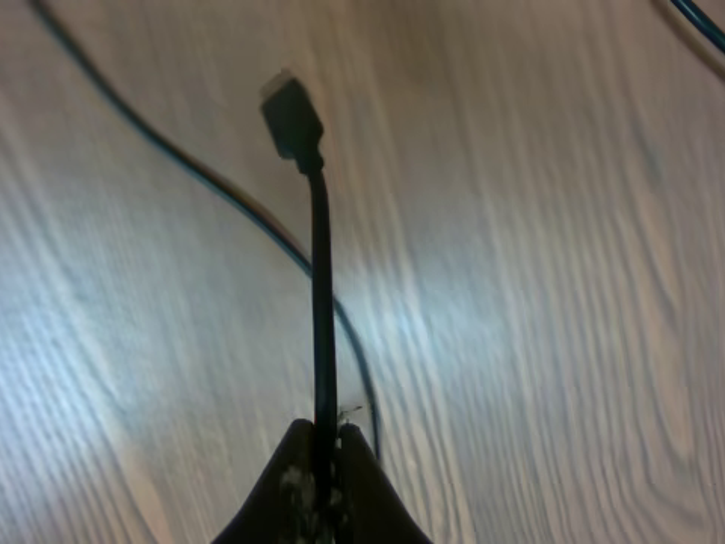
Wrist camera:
Estimate the true distance between the point at (476, 74) and the point at (364, 92). (in metres) No need to be exact.
=> ~0.05 meters
How far does the point at (648, 228) sit from the point at (633, 112) in metres? No need to be exact.
=> ~0.06 meters
What distance is the point at (67, 171) from the camera at in metres? No need to be exact.
=> ~0.23 meters
